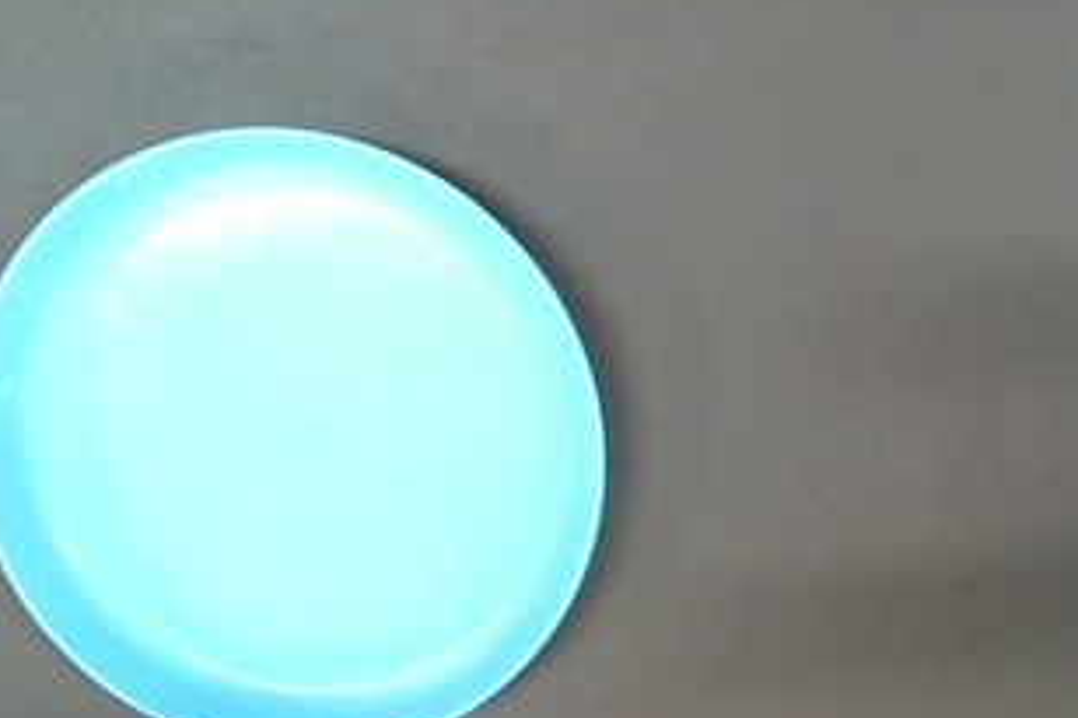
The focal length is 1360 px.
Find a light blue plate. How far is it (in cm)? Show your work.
Position in the image: (285, 436)
Endpoints: (55, 211), (517, 674)
Span in pixels = √((517 − 55)² + (674 − 211)²) = 654 px
True span ≈ 18.5 cm
Depth = focal length × true span / span in pixels = 1360 × 18.5 / 654 = 38.5 cm
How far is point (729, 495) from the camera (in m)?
0.417
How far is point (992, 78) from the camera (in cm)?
38.9
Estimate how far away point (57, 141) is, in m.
0.391
